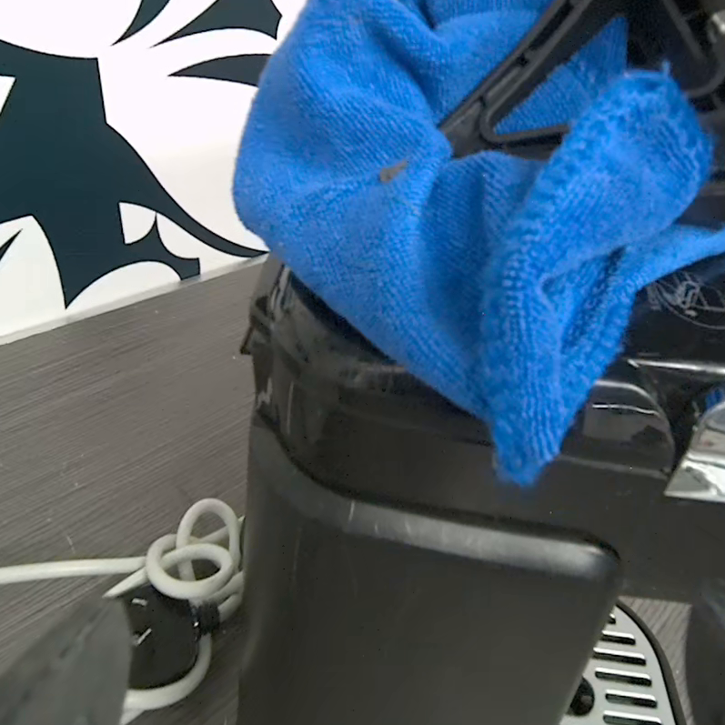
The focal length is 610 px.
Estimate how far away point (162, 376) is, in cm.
45.0
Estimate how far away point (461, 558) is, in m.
0.16
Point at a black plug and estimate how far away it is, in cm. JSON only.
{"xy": [166, 620], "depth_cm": 28.6}
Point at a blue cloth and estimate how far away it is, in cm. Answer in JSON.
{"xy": [487, 260], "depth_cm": 12.4}
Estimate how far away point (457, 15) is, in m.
0.16
